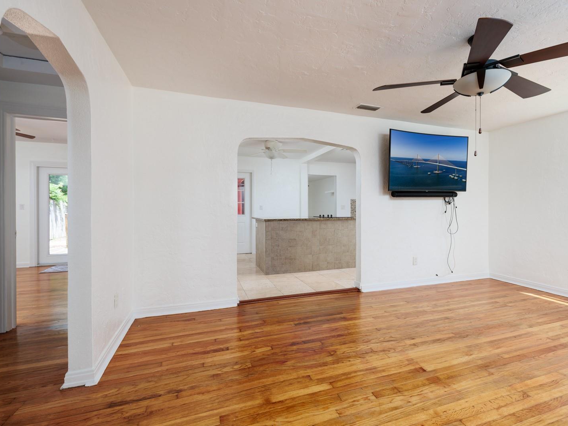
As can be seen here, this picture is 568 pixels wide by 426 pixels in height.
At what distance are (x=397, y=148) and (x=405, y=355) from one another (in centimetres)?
263

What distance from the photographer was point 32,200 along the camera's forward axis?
5.73 m

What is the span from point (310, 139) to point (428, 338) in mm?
2549

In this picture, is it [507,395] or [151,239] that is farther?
[151,239]

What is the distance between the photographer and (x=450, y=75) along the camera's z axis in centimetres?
263

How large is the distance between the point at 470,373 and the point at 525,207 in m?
3.36

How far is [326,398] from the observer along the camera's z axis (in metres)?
1.69

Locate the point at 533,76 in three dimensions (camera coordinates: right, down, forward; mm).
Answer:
(2339, -1280, 2559)

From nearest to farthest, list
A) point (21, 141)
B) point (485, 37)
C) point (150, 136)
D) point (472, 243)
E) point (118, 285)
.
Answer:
point (485, 37)
point (118, 285)
point (150, 136)
point (472, 243)
point (21, 141)

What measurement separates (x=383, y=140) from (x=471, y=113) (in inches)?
44.6

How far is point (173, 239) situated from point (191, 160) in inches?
35.0

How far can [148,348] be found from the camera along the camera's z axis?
236 cm

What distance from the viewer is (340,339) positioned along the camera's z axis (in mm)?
2454

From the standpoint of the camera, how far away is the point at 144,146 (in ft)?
9.95

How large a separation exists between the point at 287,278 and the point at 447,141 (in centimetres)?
318

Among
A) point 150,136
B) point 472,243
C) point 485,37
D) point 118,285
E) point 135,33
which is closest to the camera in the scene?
point 485,37

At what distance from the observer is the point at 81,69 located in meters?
1.76

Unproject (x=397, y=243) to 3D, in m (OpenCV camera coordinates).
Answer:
(1.65, 0.44, 4.06)

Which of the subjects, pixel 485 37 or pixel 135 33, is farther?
pixel 135 33

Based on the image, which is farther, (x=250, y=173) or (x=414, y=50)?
(x=250, y=173)

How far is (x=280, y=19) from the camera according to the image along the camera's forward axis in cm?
191

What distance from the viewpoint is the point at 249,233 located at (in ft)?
23.6

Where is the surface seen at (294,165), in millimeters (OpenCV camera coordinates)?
(295, -1239, 7369)
